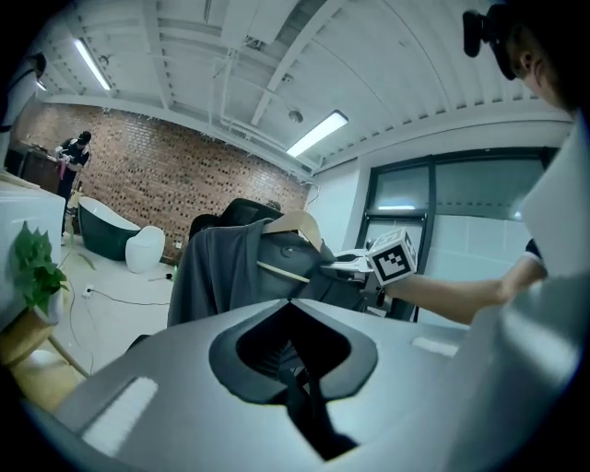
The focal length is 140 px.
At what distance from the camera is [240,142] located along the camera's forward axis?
2.243 meters

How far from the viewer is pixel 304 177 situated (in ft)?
9.632

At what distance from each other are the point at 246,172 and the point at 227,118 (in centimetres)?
101.7

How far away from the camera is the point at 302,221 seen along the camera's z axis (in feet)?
1.034

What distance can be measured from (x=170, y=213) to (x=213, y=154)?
4.247 ft

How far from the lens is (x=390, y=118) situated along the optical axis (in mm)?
1254

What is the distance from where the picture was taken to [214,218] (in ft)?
1.620

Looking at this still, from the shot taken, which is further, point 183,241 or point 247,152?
point 247,152

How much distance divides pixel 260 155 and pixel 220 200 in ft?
3.803

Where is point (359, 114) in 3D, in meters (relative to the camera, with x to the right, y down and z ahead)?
(0.905, -1.582, 1.412)

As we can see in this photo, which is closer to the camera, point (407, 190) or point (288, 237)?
point (288, 237)

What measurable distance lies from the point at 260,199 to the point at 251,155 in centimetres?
90.6

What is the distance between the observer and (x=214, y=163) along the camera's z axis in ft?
7.133

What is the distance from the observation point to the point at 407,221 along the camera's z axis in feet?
4.715

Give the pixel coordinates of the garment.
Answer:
(227,272)

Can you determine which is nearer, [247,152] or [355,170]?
[355,170]

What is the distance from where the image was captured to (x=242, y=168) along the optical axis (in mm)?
2419

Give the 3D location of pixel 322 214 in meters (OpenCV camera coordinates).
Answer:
(0.560, -0.342, 2.463)
